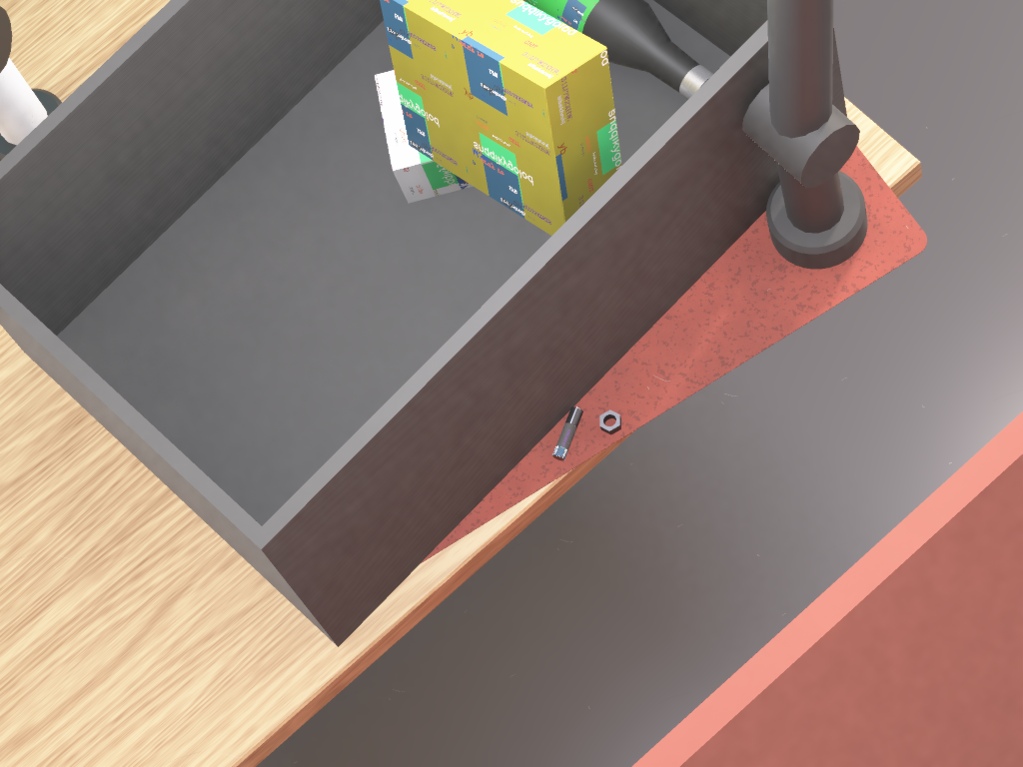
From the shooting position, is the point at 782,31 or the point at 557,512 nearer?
the point at 782,31

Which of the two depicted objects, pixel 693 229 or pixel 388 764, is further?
pixel 388 764

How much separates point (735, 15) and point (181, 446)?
0.576 metres

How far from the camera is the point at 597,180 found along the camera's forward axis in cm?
199.6

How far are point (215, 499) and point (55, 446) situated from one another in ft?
1.120

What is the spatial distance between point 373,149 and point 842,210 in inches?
16.40

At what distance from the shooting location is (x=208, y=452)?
2135mm

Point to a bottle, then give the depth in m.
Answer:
(630, 38), 2.160 m

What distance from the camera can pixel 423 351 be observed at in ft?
7.006

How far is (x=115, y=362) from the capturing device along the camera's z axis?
86.11 inches

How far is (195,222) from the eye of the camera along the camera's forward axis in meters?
2.229

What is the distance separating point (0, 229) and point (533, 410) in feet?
1.468

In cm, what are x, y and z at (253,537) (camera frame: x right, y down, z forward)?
(-18.4, 11.0, 185.4)

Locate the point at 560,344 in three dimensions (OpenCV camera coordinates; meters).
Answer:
(0.038, -0.030, 2.002)

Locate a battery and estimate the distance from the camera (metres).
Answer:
[567,433], 2.071 metres

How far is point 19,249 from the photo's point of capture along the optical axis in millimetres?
2096

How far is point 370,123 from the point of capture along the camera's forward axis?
2236mm

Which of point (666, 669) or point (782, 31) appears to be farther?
point (666, 669)

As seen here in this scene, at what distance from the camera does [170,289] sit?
2206 mm
